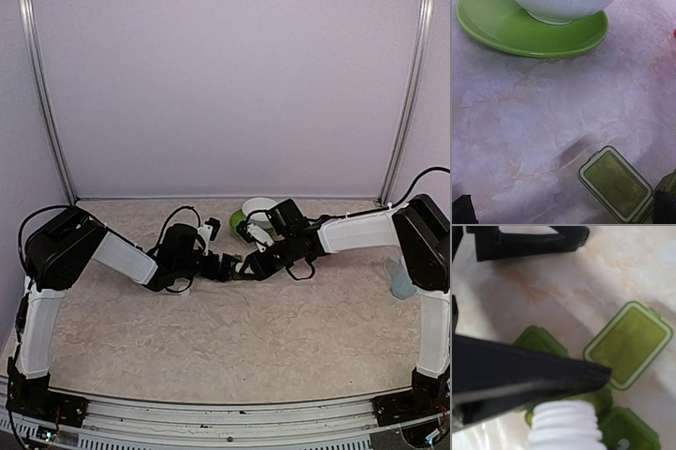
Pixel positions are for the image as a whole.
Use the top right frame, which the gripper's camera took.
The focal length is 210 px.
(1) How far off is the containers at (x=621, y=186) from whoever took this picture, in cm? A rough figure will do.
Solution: 11 centimeters
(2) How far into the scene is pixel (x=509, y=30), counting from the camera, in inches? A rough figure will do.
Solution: 7 inches
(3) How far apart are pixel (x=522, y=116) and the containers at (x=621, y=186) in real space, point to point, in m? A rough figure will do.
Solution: 0.08 meters
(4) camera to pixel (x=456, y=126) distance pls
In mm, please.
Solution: 121 millimeters
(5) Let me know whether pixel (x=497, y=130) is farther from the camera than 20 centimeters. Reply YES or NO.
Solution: NO
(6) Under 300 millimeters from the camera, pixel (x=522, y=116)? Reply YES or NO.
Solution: YES
